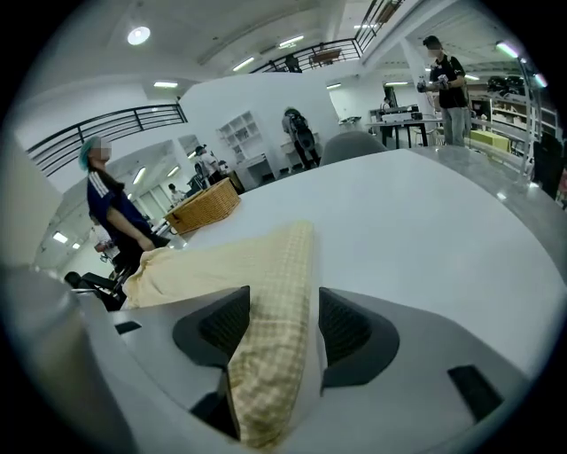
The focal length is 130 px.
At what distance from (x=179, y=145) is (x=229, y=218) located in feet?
14.213

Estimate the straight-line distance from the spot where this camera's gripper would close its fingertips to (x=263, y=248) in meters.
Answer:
0.090

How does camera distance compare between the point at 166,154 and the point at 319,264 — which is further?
the point at 166,154

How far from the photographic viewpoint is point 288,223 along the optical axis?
24.0 centimetres

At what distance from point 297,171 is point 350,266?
3.358 metres

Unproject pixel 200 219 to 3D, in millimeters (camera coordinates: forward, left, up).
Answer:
(402, 274, 15)

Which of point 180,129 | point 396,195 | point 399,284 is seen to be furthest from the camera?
point 180,129

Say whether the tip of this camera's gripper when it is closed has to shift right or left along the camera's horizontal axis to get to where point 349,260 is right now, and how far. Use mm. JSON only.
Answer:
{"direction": "right", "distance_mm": 80}

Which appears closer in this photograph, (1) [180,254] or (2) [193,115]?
(1) [180,254]

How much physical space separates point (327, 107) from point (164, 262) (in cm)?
392.8

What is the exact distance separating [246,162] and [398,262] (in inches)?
142.63

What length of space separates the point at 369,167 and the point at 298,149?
258.0 cm

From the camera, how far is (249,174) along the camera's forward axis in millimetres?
3408

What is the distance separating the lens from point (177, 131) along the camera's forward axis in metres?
2.787

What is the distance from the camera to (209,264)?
206 millimetres

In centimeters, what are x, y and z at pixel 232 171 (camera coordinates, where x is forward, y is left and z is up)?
(346.2, 142.0, 146.3)

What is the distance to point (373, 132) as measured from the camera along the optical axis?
4.208 metres

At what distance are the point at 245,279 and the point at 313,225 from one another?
4.85 inches

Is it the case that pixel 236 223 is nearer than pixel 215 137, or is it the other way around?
pixel 236 223

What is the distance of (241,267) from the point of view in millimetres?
179

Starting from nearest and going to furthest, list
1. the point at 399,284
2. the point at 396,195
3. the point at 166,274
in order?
the point at 399,284 → the point at 396,195 → the point at 166,274

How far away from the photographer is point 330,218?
0.671 ft

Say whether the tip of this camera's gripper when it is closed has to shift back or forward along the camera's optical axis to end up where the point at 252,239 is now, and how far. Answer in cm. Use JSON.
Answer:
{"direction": "forward", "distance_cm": 11.7}

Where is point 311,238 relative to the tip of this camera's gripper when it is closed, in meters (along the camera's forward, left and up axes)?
(0.074, -0.046, 0.033)

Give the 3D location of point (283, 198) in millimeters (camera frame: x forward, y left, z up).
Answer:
(334, -1, 65)

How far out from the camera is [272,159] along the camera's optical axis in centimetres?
344.6

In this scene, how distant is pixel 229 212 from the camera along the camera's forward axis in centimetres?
39.4
